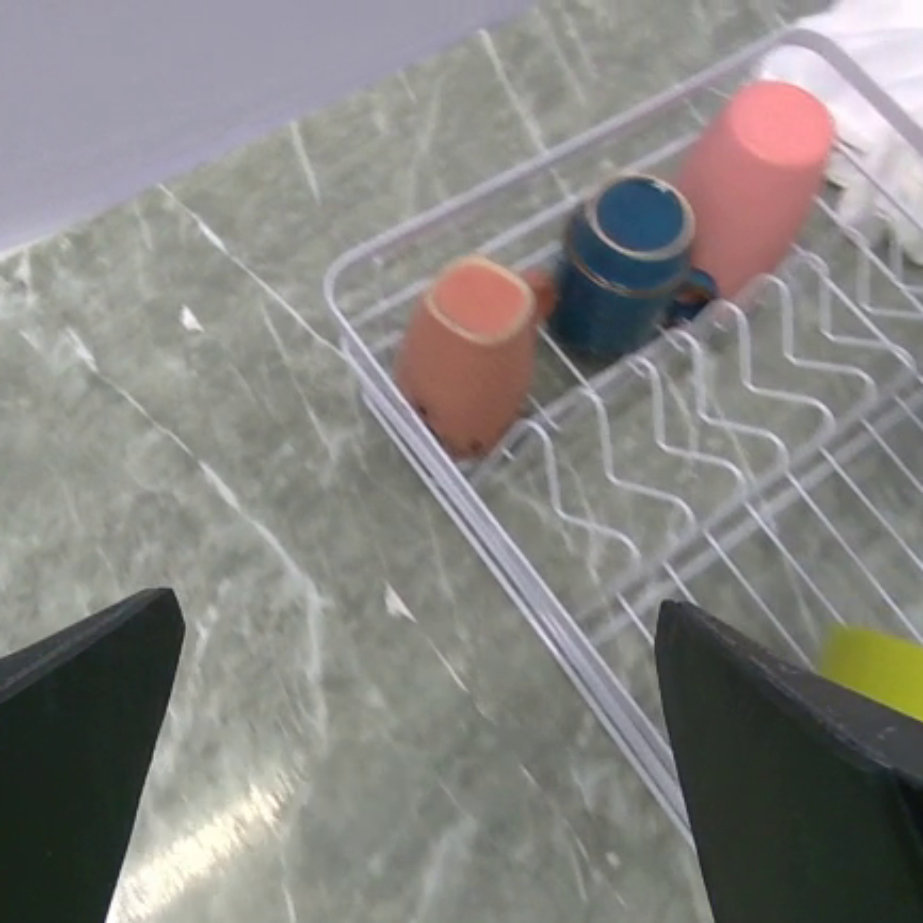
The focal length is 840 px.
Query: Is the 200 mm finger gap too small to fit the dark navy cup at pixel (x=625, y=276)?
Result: No
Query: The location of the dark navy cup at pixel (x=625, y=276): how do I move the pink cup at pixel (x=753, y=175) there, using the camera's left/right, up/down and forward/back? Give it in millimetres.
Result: Left by 59 mm; down by 46 mm; forward by 4 mm
